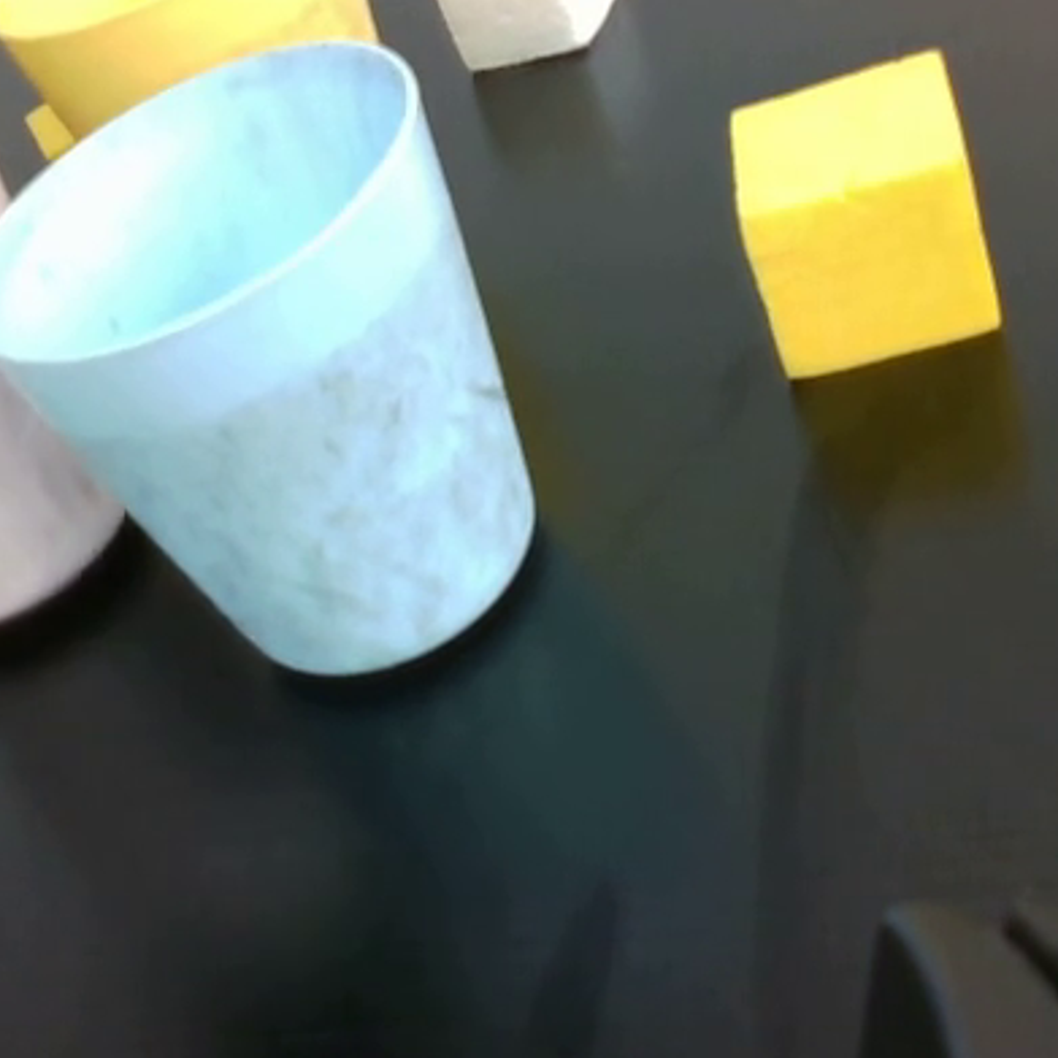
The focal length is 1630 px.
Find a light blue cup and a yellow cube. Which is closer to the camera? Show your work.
Light blue cup: pixel (326, 388), depth ≈ 21.5 cm
Yellow cube: pixel (861, 225), depth ≈ 24.0 cm
Comparison: 21.5 < 24.0
Answer: light blue cup
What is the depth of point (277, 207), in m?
0.260
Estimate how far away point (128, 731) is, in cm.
27.5
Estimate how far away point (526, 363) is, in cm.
29.6
